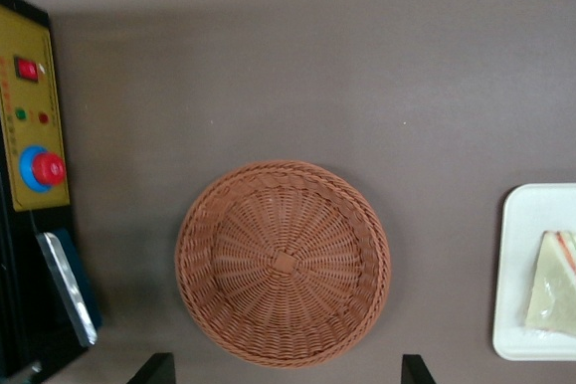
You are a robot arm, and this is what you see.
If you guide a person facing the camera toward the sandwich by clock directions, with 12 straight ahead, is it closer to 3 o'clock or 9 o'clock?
9 o'clock

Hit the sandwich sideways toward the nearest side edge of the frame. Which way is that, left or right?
Right

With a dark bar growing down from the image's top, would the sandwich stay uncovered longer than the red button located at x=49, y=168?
Yes

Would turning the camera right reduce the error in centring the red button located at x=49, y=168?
No

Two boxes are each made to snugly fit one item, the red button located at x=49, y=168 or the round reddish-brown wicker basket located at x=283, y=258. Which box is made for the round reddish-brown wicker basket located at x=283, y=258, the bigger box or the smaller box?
The bigger box

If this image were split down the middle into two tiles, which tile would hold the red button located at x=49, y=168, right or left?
Left

